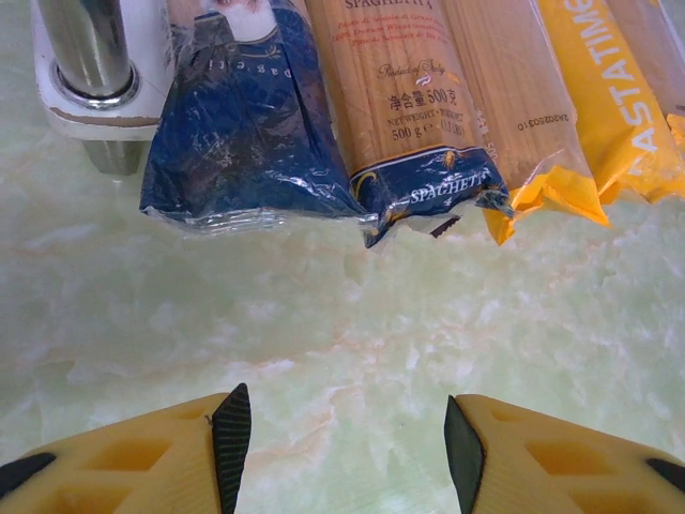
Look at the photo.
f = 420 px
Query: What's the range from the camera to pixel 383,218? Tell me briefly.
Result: The depth at pixel 383,218 is 0.176 metres.
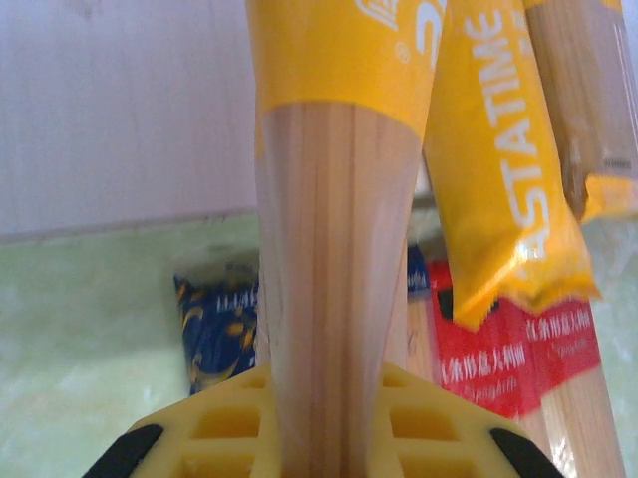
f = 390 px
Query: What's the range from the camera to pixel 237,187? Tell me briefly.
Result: The depth at pixel 237,187 is 0.164 metres.
